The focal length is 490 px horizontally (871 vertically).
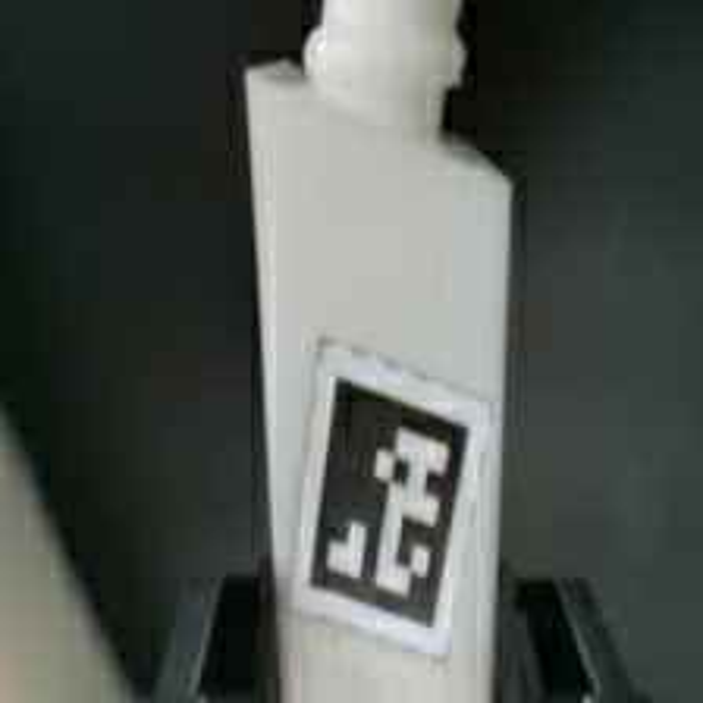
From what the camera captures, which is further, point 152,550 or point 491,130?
point 152,550

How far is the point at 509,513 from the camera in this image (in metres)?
0.131

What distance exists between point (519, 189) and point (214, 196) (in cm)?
6.9

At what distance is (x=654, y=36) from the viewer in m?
0.107

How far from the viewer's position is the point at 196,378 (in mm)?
122

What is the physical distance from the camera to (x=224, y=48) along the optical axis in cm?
10.6

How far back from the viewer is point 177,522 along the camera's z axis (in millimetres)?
130

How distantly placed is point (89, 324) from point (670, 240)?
0.452 ft

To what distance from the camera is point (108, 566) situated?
0.434 ft

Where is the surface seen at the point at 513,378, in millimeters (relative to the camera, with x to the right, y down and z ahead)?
(39, 5, 124)

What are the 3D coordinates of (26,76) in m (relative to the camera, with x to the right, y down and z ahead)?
(-0.071, -0.032, 0.106)

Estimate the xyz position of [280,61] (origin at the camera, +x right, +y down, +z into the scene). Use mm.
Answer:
(-16, -34, 106)

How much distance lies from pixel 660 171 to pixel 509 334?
0.127ft

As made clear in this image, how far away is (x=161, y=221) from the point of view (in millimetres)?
113

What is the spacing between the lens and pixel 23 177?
111mm

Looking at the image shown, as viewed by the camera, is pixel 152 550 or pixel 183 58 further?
pixel 152 550

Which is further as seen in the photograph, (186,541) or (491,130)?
(186,541)

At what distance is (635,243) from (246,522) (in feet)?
0.340

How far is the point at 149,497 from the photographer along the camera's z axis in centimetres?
12.9

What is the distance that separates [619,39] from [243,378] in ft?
0.313
